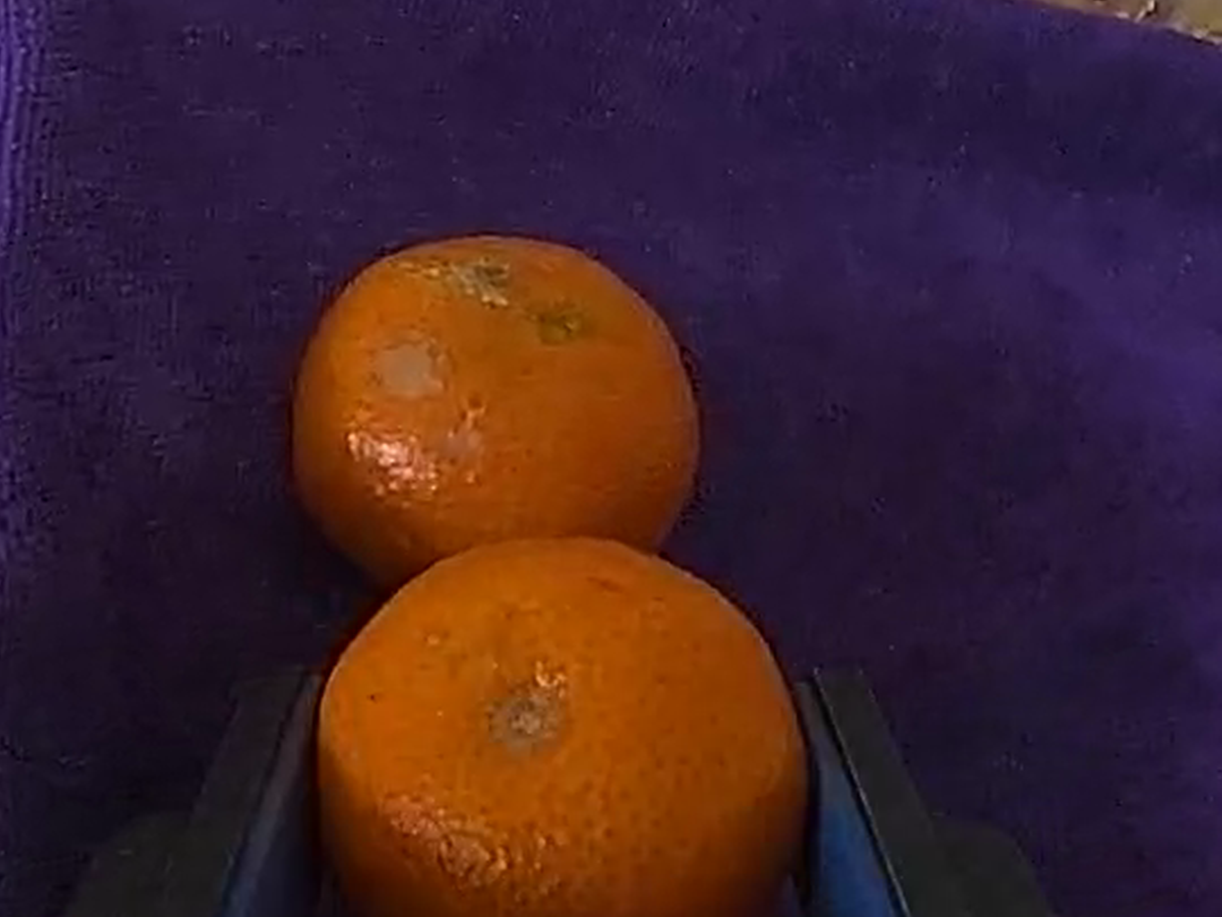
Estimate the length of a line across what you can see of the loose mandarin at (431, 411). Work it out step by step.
Real size: about 4.1 cm
Opposite edges: (289, 433), (688, 373)
Size in pixels = sqrt((688 - 289)^2 + (433 - 373)^2) = 403 px
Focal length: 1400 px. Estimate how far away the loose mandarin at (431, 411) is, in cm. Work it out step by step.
Distance = focal length * real size / size in pixels = 1400 * 4.1 / 403 = 14.2 cm
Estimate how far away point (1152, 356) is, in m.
0.21
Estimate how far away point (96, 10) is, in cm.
14.3
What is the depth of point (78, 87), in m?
0.14
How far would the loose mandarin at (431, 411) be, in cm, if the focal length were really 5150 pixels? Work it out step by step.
Distance = focal length * real size / size in pixels = 5150 * 4.1 / 403 = 52.4 cm
